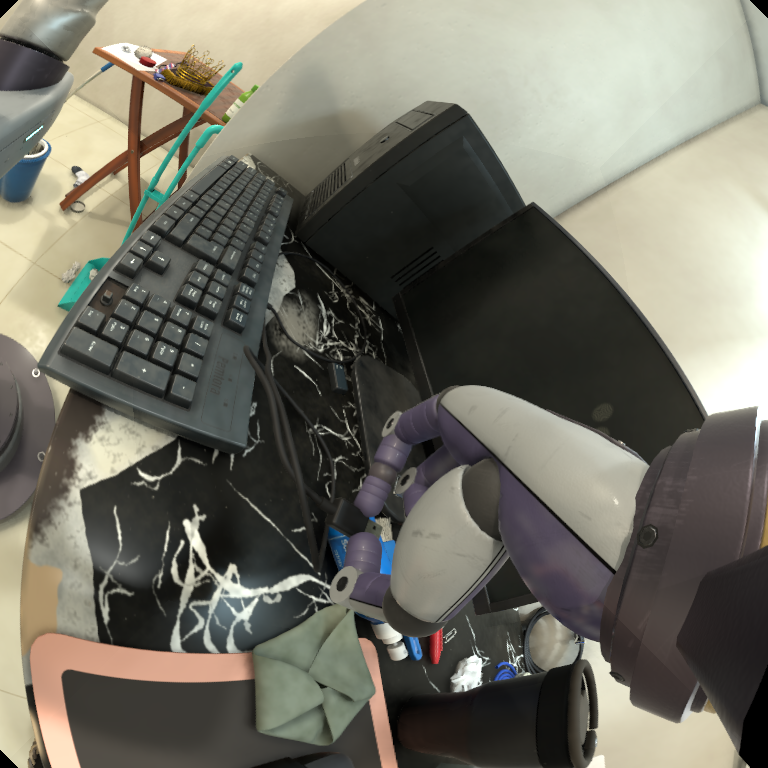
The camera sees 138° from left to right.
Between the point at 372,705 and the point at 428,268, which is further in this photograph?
the point at 428,268

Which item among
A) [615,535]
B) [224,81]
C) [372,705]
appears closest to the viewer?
[615,535]

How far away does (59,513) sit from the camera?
0.094 m

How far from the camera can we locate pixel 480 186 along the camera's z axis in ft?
1.329

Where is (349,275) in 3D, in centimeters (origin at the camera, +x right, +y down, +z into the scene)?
(-5.8, -18.3, 51.6)

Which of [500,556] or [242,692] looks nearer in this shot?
[500,556]

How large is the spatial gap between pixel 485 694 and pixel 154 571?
0.790 ft

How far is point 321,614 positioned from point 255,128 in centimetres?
79.0

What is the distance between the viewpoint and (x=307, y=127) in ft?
1.646

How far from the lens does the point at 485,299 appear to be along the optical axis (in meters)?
0.385

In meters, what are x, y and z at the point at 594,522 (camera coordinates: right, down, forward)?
(0.038, 0.025, 0.045)

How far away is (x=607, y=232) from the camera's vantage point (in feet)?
1.979

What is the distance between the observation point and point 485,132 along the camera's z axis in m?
0.542

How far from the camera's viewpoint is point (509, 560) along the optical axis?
0.837 feet

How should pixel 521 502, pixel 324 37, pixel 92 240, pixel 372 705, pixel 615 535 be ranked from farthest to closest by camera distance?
pixel 92 240, pixel 324 37, pixel 372 705, pixel 521 502, pixel 615 535

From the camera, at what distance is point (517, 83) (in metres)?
0.437

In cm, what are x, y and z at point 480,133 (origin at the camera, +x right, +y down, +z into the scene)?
(13.6, -35.4, 34.0)

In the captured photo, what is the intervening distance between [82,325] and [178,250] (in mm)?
129

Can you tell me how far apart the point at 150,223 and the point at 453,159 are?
391 millimetres

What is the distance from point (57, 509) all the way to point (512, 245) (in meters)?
0.518

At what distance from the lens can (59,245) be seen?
685 mm

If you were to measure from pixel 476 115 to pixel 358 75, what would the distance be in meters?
0.269

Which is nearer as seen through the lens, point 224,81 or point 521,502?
point 521,502
